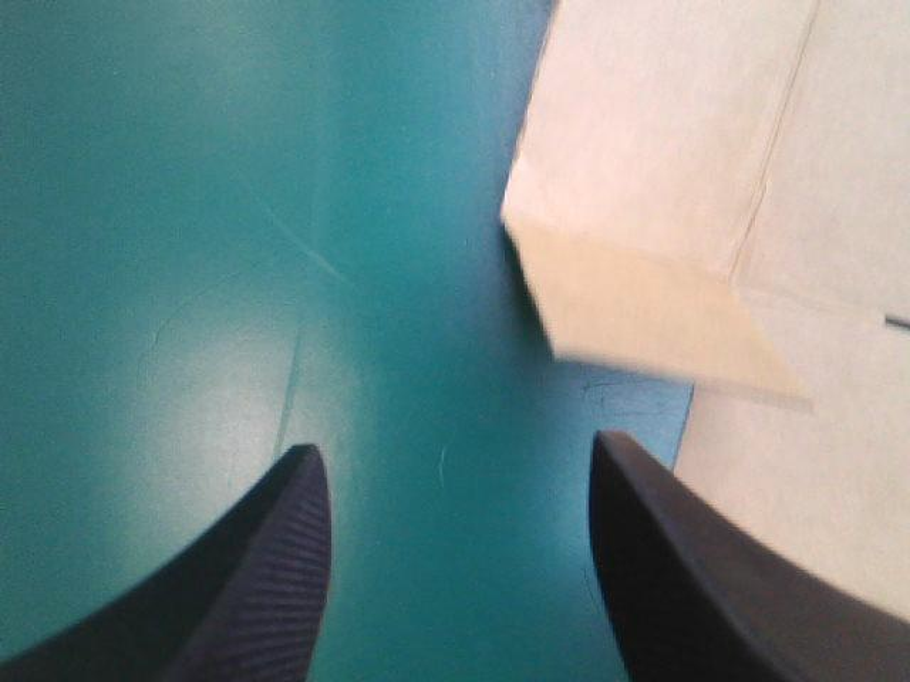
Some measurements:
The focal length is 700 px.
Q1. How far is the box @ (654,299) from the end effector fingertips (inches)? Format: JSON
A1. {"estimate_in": 7}

